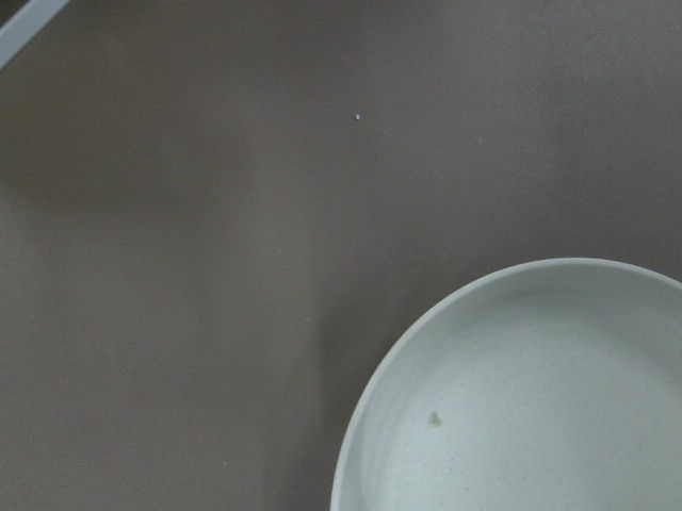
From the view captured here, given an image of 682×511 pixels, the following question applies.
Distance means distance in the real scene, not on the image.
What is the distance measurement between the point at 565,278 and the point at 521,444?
7.2cm

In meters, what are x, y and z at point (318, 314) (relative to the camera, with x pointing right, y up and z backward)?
(-0.010, -0.024, -0.216)

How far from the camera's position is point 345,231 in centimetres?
22.4

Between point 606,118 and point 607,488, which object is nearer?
point 607,488

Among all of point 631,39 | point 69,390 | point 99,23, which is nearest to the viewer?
point 69,390

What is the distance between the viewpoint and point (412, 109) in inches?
9.37

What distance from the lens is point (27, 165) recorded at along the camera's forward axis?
0.709ft

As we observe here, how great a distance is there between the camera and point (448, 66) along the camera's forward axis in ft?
0.801

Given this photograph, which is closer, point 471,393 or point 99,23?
point 471,393

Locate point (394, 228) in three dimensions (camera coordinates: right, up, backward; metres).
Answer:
(0.024, 0.014, -0.226)

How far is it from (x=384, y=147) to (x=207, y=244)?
0.093 m

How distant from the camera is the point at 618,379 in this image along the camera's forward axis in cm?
21.7

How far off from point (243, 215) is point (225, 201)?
10 millimetres

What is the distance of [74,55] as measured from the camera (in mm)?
227

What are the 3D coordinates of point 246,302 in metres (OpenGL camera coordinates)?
(-0.041, -0.019, -0.214)

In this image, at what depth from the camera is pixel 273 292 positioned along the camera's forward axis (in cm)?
21.6

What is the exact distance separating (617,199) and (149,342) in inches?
8.86

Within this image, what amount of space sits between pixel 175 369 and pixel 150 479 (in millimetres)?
43

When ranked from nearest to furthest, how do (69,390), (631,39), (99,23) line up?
(69,390) → (99,23) → (631,39)

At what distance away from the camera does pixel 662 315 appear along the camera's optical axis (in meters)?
0.210

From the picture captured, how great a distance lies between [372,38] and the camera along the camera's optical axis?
243 millimetres

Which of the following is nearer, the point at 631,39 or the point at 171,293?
the point at 171,293
